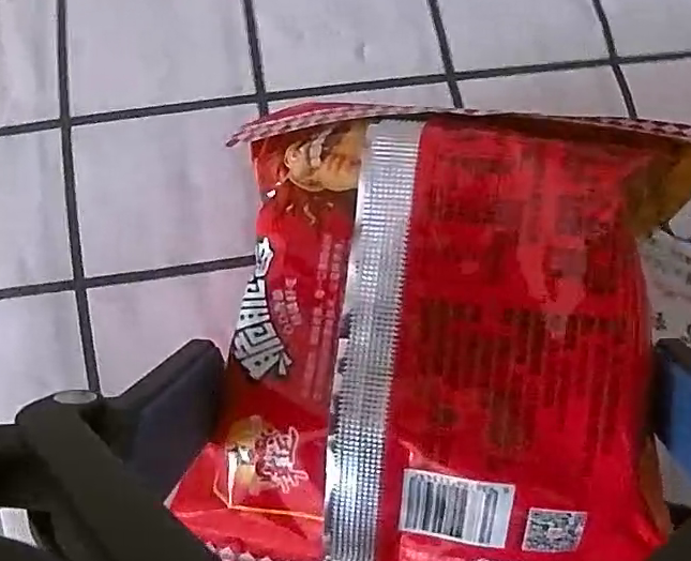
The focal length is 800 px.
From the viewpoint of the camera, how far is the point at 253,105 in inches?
7.24

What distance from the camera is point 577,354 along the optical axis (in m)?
0.124

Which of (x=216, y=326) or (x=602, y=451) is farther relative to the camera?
(x=216, y=326)

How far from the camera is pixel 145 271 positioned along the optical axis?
173 millimetres

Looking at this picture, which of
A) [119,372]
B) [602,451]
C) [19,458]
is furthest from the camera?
[119,372]

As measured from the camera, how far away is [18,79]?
0.177 metres

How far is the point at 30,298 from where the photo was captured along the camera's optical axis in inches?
6.62

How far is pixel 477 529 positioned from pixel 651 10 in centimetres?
15.5

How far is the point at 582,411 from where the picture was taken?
12.4 centimetres

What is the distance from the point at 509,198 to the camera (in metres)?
0.127

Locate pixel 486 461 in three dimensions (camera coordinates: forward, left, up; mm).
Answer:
(125, -22, -29)

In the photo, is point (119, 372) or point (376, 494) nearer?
point (376, 494)

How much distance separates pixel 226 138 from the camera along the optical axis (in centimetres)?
18.1

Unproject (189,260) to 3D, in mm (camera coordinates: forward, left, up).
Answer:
(175, 34, 4)

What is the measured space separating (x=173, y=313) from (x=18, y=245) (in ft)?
0.126

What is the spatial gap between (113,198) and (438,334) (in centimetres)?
8.7

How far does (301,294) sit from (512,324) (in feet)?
0.119

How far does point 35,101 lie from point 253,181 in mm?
56

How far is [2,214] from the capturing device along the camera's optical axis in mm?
171

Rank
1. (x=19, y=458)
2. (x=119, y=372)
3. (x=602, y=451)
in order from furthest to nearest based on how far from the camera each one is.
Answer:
1. (x=119, y=372)
2. (x=602, y=451)
3. (x=19, y=458)

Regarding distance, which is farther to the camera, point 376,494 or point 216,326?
point 216,326

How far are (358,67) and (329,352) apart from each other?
0.279 ft

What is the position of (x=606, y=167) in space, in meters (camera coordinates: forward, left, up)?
(0.128, -0.044, 0.018)
